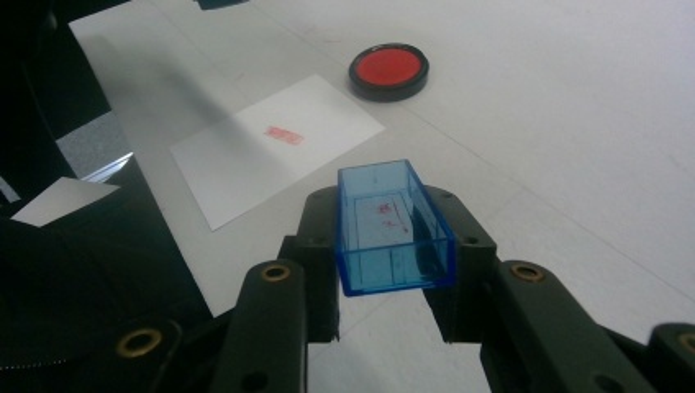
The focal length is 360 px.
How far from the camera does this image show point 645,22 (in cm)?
32.2

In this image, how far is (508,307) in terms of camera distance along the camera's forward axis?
0.211ft

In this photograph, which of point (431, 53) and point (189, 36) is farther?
point (189, 36)

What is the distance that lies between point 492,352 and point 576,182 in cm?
20.0

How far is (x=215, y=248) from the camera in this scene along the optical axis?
9.14 inches

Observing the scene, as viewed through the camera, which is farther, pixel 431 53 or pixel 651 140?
pixel 431 53

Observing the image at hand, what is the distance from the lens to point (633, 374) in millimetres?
47

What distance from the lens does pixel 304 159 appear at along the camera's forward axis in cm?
27.0

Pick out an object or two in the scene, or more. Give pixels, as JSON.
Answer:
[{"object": "clear blue stamp cap", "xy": [390, 226]}]

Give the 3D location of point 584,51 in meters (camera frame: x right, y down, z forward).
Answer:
(0.206, -0.126, 0.307)

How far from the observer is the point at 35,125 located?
41.3 centimetres

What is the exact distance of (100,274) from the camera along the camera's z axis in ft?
0.752

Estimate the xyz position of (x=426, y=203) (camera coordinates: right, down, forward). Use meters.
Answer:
(0.020, 0.002, 0.091)

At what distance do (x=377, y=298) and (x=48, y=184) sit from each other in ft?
1.542

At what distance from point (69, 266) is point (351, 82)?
0.823ft

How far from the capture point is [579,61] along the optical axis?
30.0 cm

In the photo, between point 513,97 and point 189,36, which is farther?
point 189,36

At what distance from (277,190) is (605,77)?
0.274 m
